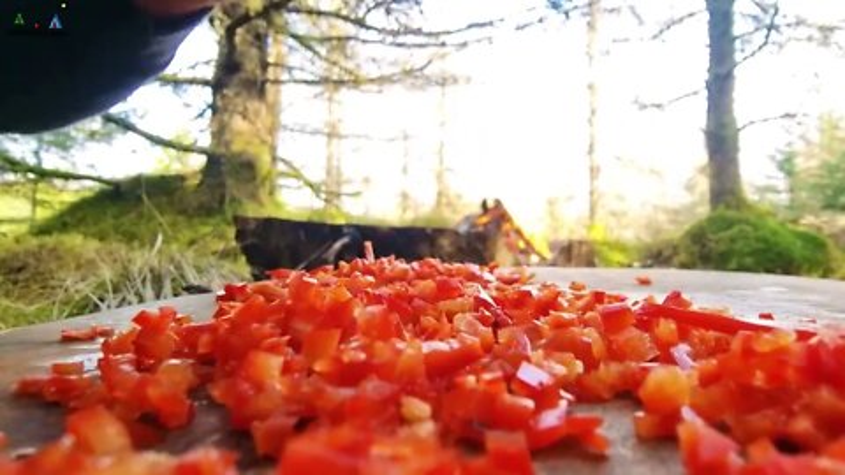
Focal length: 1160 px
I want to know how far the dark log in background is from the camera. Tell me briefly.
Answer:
Approximately 4.0 m.
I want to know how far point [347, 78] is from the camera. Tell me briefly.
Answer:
Approximately 5.2 m.
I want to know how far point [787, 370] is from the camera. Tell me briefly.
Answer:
Approximately 2.2 m.
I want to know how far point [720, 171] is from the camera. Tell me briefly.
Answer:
Approximately 5.2 m.
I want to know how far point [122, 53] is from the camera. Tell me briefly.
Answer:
Approximately 2.8 m.
